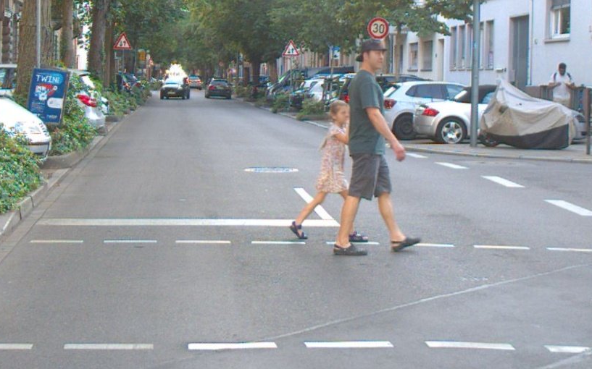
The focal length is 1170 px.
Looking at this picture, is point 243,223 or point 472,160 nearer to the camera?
point 243,223

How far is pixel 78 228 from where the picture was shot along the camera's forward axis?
37.2 ft

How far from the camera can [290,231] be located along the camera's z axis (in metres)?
11.4

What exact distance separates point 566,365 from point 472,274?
9.20ft

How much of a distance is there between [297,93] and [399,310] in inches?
1653

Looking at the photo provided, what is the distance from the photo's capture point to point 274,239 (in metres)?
10.9

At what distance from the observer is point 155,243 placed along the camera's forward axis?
34.3 feet

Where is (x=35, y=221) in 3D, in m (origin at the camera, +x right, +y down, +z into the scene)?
(-2.67, 0.37, 11.88)

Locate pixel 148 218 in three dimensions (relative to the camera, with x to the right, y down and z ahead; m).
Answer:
(-1.54, 0.34, 12.27)

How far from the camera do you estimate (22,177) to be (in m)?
13.3

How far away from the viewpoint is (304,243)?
10616 millimetres

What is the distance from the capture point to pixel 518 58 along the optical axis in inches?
1606

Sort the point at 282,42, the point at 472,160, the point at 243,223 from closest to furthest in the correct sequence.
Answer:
the point at 243,223
the point at 472,160
the point at 282,42

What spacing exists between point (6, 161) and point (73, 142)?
6.47 m

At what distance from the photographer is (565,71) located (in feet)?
99.3

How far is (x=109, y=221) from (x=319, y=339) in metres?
5.48

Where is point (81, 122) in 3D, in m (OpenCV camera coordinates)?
(-3.74, -1.02, 20.17)

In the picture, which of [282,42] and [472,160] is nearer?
[472,160]

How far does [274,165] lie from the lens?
1879cm

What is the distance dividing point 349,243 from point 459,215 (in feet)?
10.2

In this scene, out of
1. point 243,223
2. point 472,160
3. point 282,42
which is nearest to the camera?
point 243,223

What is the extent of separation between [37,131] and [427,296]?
358 inches
